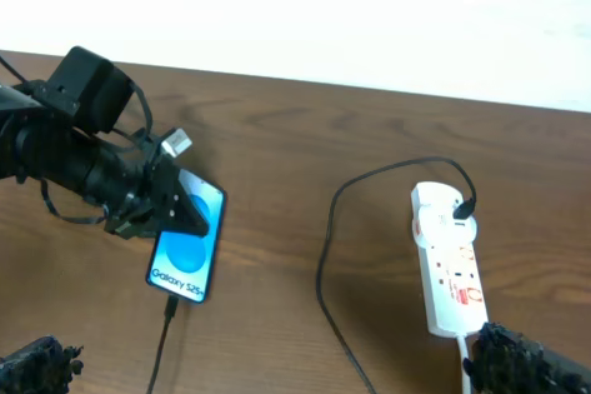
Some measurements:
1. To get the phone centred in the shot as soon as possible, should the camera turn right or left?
left
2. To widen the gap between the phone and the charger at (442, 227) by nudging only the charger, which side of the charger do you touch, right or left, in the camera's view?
left
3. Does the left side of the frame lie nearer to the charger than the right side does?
no
